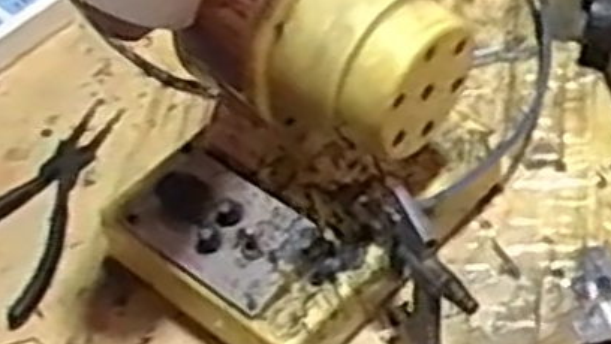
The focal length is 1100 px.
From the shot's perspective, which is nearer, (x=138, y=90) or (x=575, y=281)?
(x=575, y=281)

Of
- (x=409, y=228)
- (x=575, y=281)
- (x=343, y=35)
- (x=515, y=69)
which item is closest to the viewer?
(x=343, y=35)

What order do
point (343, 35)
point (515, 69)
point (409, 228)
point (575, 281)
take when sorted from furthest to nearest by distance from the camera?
point (515, 69) > point (575, 281) > point (409, 228) > point (343, 35)

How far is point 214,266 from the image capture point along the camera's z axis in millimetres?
656

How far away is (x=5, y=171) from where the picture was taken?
2.605 ft

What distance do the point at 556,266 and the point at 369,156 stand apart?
14.4 cm

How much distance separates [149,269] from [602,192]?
31.2 centimetres

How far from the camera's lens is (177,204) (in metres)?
0.670

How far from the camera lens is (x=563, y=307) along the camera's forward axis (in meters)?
0.690

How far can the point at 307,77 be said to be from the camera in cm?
60.0

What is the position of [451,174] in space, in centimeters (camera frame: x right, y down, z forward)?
(9.3, 0.1, 69.5)

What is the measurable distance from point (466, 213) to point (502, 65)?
0.151 m

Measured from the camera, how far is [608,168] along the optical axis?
761 mm

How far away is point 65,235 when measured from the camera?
29.94 inches

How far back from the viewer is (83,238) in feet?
2.500

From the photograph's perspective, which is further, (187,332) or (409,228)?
(187,332)

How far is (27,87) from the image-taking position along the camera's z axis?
33.64 inches

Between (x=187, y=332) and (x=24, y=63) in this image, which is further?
(x=24, y=63)

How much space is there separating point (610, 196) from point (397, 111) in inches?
9.00

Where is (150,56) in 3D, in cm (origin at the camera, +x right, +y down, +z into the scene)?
(-12.2, -9.2, 87.4)

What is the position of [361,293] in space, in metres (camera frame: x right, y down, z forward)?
(0.034, 0.073, 0.656)

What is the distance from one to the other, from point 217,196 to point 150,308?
0.098 m
